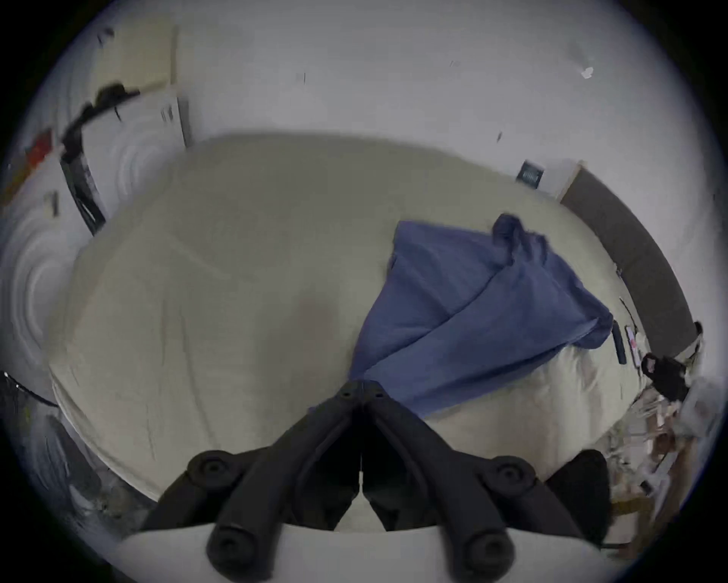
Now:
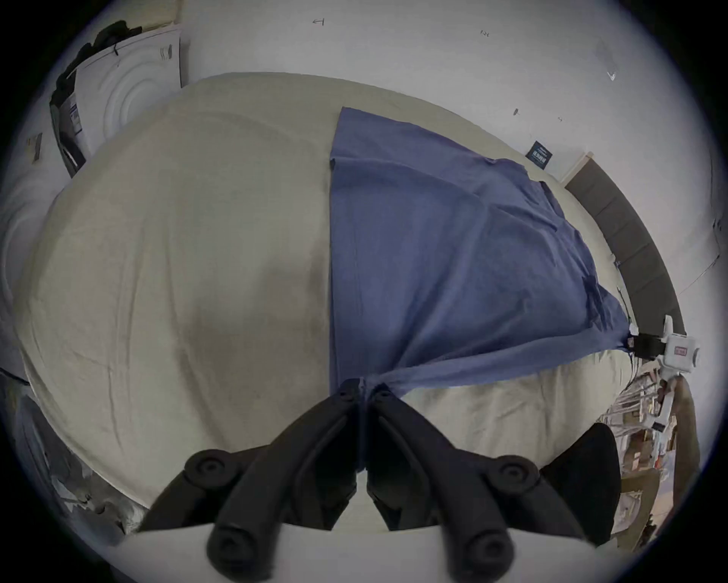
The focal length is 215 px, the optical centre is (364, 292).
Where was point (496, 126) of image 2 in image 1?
[484, 152]
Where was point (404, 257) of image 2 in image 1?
[350, 331]
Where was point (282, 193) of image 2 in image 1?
[261, 284]
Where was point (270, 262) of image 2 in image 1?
[253, 342]
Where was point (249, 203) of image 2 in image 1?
[238, 294]
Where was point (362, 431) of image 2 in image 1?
on the gripper
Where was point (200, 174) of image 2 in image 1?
[202, 264]
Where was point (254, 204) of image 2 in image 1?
[242, 295]
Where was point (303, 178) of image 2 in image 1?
[277, 268]
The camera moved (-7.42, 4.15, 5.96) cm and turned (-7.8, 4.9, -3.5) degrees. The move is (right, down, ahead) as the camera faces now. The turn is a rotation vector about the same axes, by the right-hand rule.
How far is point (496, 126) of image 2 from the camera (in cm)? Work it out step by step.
In image 1: (484, 152)
Lens distortion: too large to triangulate
Depth by eye ~ 73.5 cm
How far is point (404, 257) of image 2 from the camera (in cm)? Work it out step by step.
In image 1: (350, 331)
Lens distortion: small
Corrected for the turn = (350, 331) rotated by (7.8, -4.9, 3.5) degrees = (330, 300)
Parallax in x = 330 - 404 = -74 px
Pixels from centre = 330 - 364 = -34 px
Depth = (focal length * move right - pixels from centre * move ahead) / parallax = (215 * (-7.42) - (-34) * 5.96) / (-74) = (-1595.3 - (-202.64)) / (-74) = -1392.66 / (-74) = 18.8 cm
